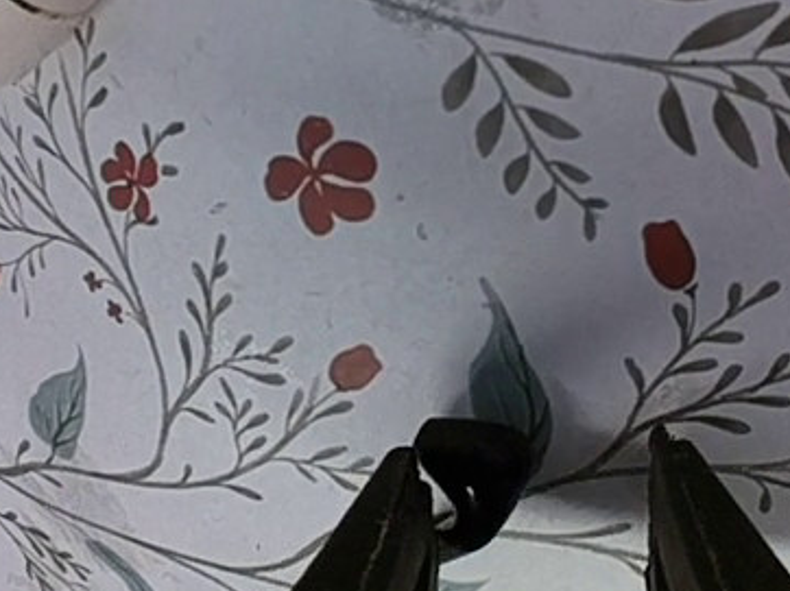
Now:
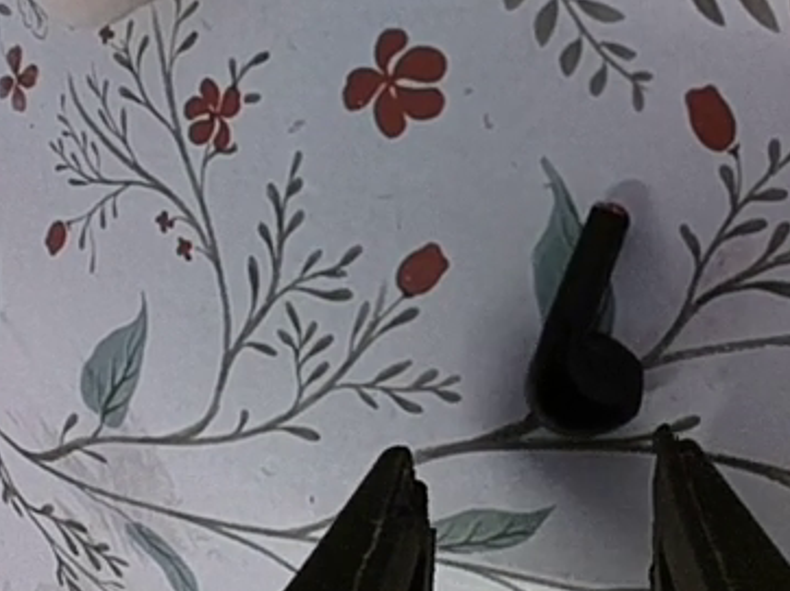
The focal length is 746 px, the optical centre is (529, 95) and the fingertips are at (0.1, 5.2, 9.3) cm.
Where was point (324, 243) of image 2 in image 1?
[254, 328]
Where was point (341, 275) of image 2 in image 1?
[273, 361]
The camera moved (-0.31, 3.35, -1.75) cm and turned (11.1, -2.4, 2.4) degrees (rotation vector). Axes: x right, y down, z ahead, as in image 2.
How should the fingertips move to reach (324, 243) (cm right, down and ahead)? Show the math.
Same point in image 1: (254, 328)
Lens distortion: large, but it mostly cancels out here
Corrected for the turn = (254, 328) rotated by (-11.1, 2.4, -2.4) degrees = (281, 506)
Shift in y = 506 − 243 = 263 px
Pixels from centre = 506 − 95 = 411 px
Depth = (focal length × move down − pixels from centre × move ahead) ÷ shift = (746 × 3.35 − 411 × (-1.75)) ÷ 263 = (2499.1 − (-719.25)) ÷ 263 = 3218.35 ÷ 263 = 12.2 cm
Right of the camera ≈ -3.5 cm
Down from the camera ≈ 2.5 cm
From the fingertips = (right, down, depth) − fingertips = (-3.5, 2.5, 12.2) − (0.1, 5.2, 9.3) = (-3.6, -2.7, 2.9) cm
Would closing now pinch that exact spot? no
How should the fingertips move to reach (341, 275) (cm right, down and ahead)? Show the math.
Same point in image 1: (273, 361)
Lens distortion: large, but it mostly cancels out here
Corrected for the turn = (273, 361) rotated by (-11.1, 2.4, -2.4) degrees = (300, 544)
Shift in y = 544 − 275 = 269 px
Pixels from centre = 544 − 95 = 449 px
Depth = (focal length × move down − pixels from centre × move ahead) ÷ shift = (746 × 3.35 − 449 × (-1.75)) ÷ 269 = (2499.1 − (-785.75)) ÷ 269 = 3284.85 ÷ 269 = 12.2 cm
Right of the camera ≈ -3.2 cm
Down from the camera ≈ 3.1 cm
From the fingertips = (right, down, depth) − fingertips = (-3.2, 3.1, 12.2) − (0.1, 5.2, 9.3) = (-3.3, -2.1, 2.9) cm
Would closing now pinch that exact spot? no
